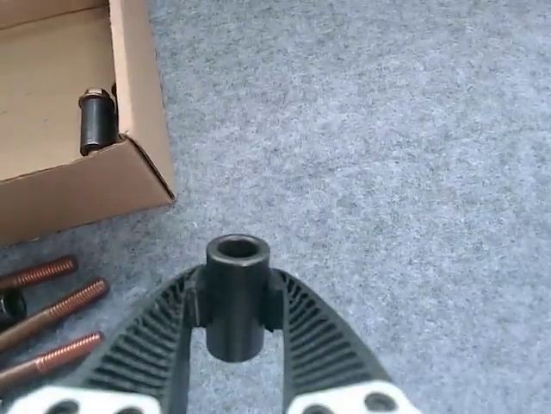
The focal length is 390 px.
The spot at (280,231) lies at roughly 20.1 cm from the camera.
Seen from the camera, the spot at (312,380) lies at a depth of 8.1 cm.
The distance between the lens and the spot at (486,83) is 23.1 cm.
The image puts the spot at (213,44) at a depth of 26.0 cm.
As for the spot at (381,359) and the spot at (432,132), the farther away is the spot at (432,132).
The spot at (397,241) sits 19.5 cm from the camera.
